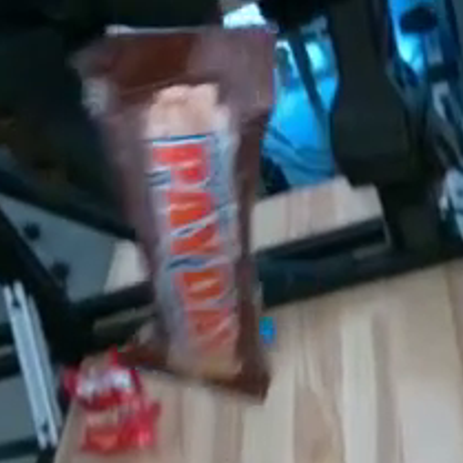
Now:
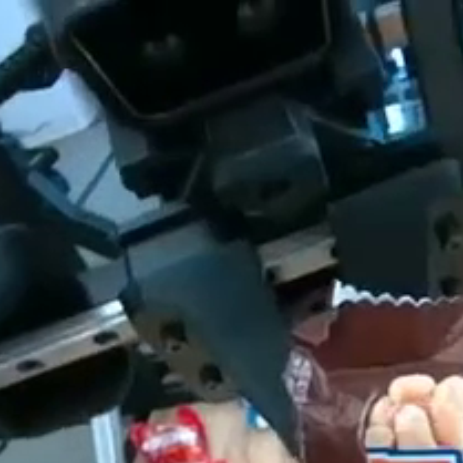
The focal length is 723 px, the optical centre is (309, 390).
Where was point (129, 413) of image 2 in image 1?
[58, 358]
